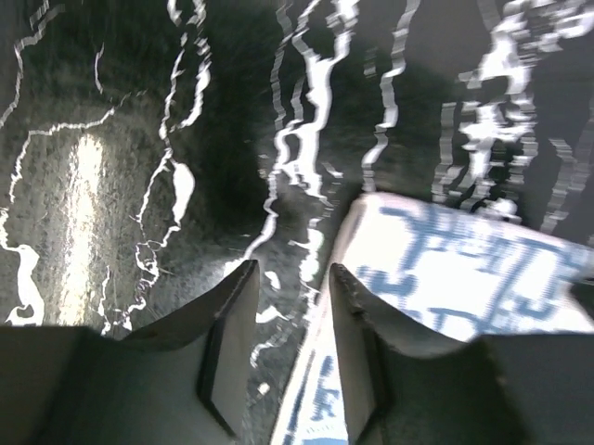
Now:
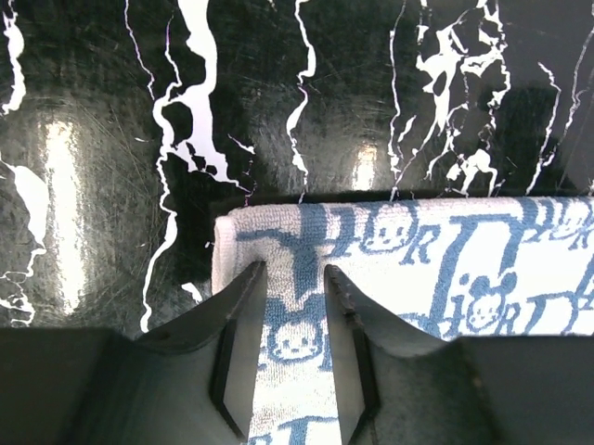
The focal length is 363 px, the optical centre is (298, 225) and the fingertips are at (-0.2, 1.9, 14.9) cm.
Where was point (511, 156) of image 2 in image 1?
[524, 204]
